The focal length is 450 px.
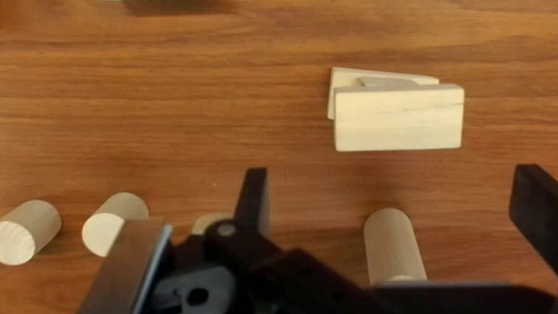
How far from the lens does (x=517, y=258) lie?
0.290 m

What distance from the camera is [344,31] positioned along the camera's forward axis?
9.99 inches

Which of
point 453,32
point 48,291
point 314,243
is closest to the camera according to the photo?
point 453,32

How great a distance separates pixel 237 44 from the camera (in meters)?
0.261

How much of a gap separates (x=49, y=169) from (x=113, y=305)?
0.762 feet

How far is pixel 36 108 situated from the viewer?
0.282 metres

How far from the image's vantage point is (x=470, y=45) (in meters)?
0.250

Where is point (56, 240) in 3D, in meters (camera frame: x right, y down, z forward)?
(-0.145, 0.054, 0.311)

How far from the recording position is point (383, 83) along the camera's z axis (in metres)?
0.237

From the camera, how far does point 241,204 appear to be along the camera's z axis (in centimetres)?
13.0

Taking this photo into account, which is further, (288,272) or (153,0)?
(153,0)

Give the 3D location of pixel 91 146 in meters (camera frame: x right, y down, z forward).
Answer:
(-0.115, -0.007, 0.287)

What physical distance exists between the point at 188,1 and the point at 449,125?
0.161m

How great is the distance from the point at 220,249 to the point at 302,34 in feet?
0.579

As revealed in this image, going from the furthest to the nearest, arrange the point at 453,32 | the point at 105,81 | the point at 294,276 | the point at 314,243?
the point at 314,243
the point at 105,81
the point at 453,32
the point at 294,276

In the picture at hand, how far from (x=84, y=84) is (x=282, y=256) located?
222 mm

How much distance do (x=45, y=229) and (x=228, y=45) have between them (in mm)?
158

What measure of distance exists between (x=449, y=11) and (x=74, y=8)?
0.700ft

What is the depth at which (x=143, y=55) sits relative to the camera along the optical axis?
10.55 inches

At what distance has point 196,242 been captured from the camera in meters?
0.119

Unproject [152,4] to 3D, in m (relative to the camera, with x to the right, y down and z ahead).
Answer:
(-0.071, -0.087, 0.259)

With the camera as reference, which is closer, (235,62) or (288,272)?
(288,272)
